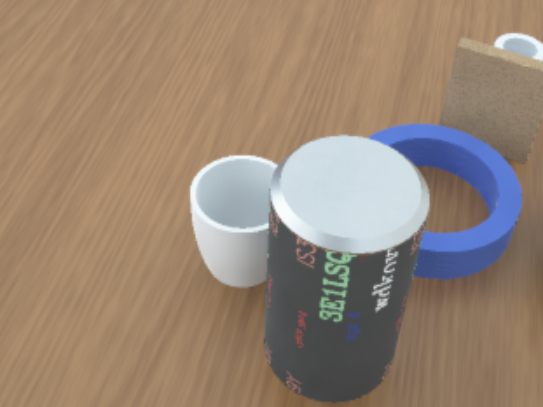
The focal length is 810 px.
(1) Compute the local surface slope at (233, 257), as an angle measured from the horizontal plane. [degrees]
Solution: 85 degrees
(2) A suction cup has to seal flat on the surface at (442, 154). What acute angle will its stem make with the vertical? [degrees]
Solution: 90 degrees
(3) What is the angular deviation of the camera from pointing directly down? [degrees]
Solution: 42 degrees
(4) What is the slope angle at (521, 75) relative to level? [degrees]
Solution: 89 degrees
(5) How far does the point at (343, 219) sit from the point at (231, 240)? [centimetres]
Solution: 10.0 centimeters
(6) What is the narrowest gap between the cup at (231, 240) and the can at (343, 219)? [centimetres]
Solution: 1.2 centimeters
